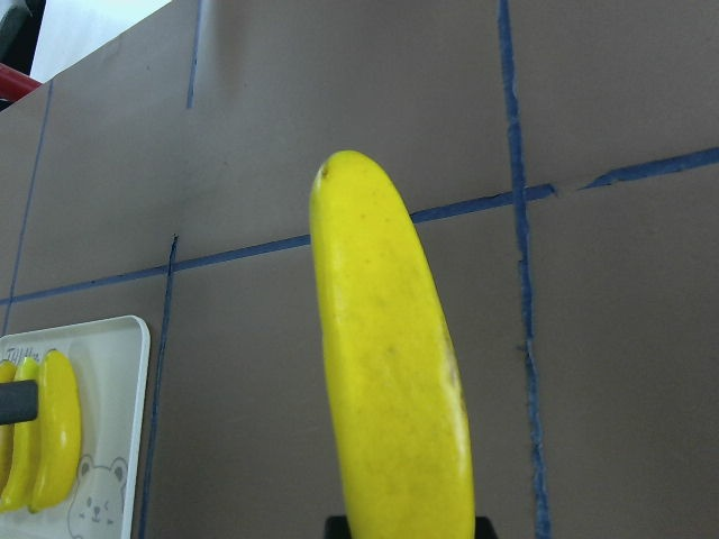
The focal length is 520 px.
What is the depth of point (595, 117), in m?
0.36
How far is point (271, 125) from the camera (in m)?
0.55
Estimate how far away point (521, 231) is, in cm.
37.0
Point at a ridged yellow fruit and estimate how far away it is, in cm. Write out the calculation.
Pixel: (390, 364)
Endpoints: (324, 357), (450, 338)
Size in the image = √((450 − 324)² + (357 − 338)²) = 127 px
Physical size ≈ 3.1 cm
Distance from the camera = focal length × physical size / size in the image = 520 × 3.1 / 127 = 12.7 cm
